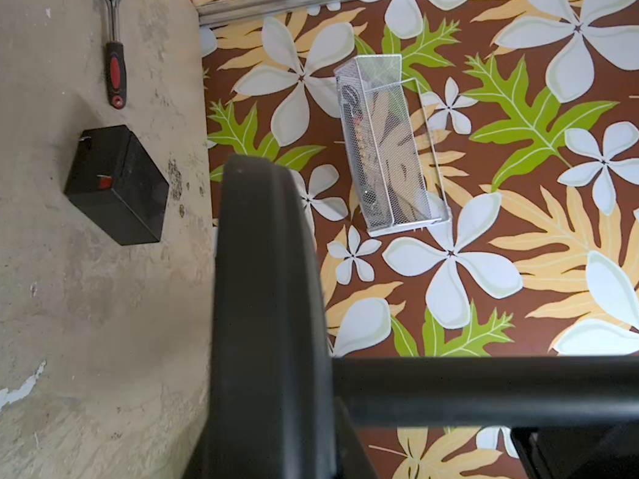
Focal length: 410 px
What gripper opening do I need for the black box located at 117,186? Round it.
8 centimetres
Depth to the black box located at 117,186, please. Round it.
36 centimetres
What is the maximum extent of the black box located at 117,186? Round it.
11 centimetres
